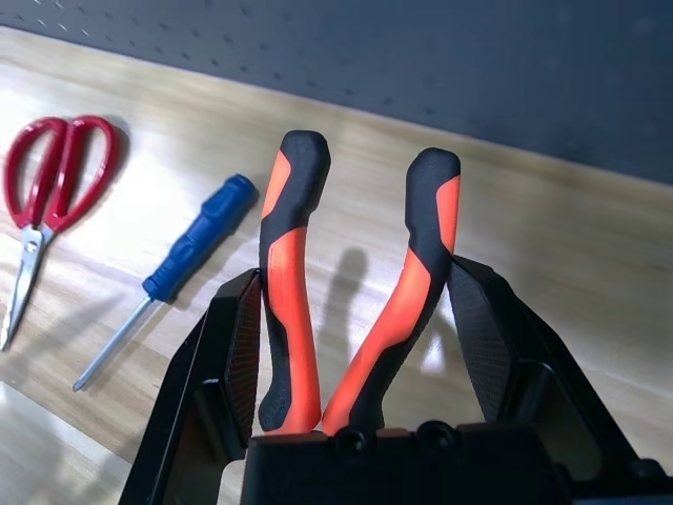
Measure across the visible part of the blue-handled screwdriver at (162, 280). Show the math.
Physical size ≈ 15.6 cm
Edges: (72, 385), (249, 181)
Size in the image = sqrt((249 - 72)^2 + (385 - 181)^2) = 270 px
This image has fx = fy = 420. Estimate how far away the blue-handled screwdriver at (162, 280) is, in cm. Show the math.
Depth = focal length * physical size / size in the image = 420 * 15.6 / 270 = 24.3 cm
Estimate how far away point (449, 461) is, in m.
0.060
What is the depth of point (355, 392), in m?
0.115
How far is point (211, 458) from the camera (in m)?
0.085
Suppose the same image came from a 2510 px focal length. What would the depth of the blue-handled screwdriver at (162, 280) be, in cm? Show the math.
Depth = focal length * physical size / size in the image = 2510 * 15.6 / 270 = 145.0 cm
